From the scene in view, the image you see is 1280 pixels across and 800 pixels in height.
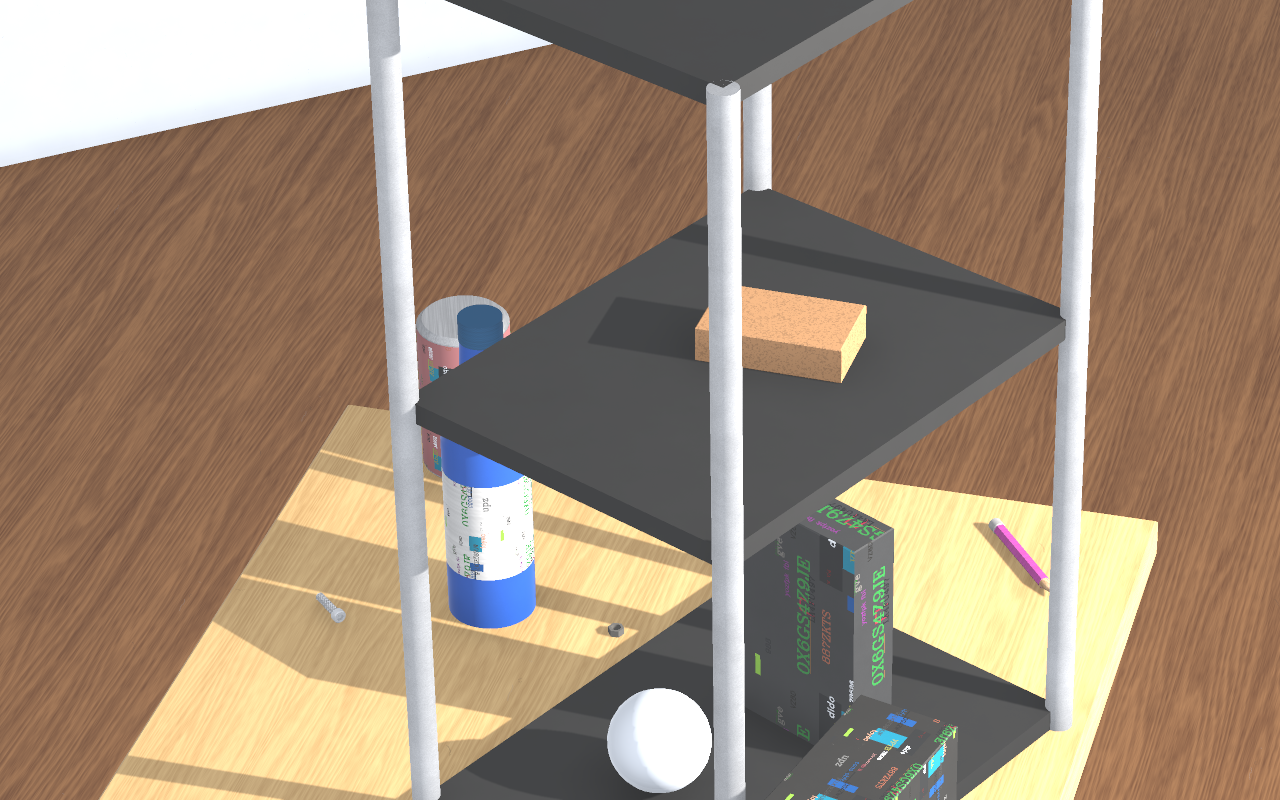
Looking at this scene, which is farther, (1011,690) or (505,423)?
(1011,690)

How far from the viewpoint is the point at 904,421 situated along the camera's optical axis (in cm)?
265.9

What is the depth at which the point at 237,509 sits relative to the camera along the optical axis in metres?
4.671

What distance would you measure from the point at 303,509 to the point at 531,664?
0.826 feet

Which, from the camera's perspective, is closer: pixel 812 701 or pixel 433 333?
pixel 812 701

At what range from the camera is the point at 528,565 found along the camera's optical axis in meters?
3.021

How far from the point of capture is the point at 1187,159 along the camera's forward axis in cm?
525.4

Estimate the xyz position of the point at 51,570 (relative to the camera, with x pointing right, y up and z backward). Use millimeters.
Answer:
(-605, -175, -4583)

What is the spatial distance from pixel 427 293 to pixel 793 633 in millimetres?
2217

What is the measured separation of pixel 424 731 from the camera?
2815 millimetres

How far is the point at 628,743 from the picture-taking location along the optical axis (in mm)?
2815

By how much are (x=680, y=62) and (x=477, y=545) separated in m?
0.661

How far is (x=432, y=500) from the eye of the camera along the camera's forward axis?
3.163 meters

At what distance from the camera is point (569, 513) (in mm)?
3146

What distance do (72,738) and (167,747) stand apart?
144.1cm

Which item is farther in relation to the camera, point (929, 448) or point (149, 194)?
point (149, 194)

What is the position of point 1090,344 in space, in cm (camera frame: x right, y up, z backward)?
(49.7, 6.1, -491.4)
